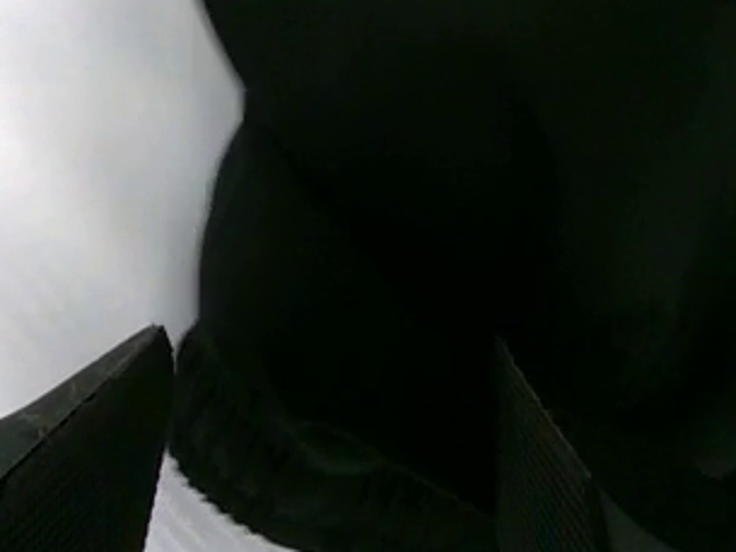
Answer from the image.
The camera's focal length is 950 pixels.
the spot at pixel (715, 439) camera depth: 183 mm.
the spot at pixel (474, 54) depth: 164 mm.
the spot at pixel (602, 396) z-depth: 178 mm.
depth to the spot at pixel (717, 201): 176 mm.
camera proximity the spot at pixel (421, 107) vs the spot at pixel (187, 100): The spot at pixel (421, 107).
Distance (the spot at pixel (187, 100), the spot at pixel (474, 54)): 64 mm.
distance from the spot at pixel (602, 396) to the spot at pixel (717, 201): 42 mm.
